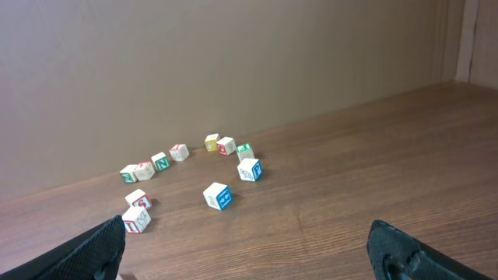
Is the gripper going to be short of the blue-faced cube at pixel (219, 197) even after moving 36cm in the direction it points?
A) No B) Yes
A)
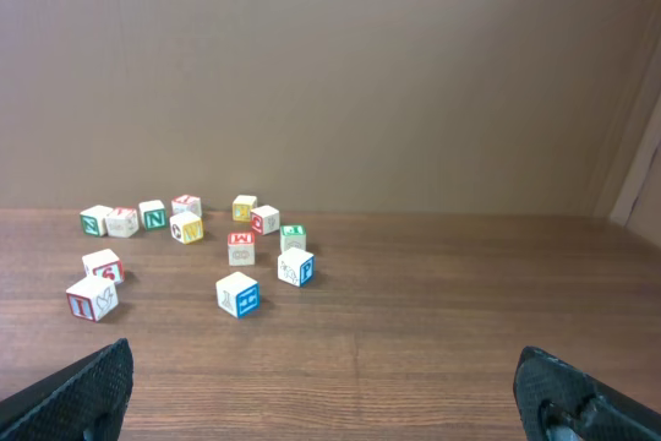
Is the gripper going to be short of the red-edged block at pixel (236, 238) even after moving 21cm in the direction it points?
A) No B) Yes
B)
